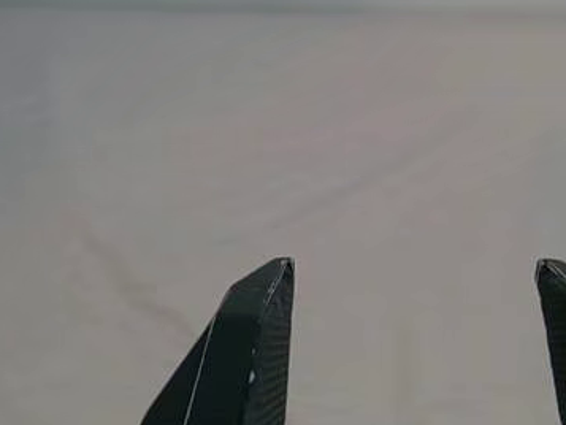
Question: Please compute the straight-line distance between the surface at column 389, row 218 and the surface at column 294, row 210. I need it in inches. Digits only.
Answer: 3.5

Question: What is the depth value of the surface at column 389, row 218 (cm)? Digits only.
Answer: 58.9

